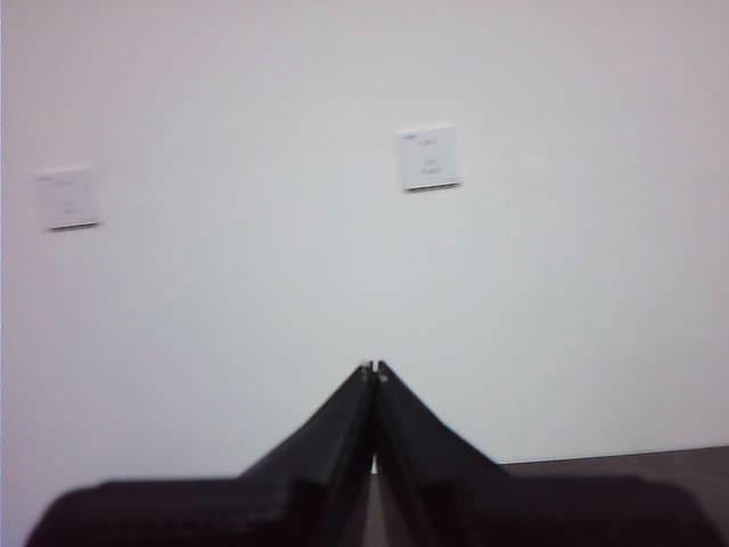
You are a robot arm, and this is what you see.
[INFO] camera range to the spot at pixel 3,323: 857 millimeters
[INFO] depth of the spot at pixel 712,25: 769 millimeters
[INFO] the spot at pixel 84,272 camera range: 841 millimeters
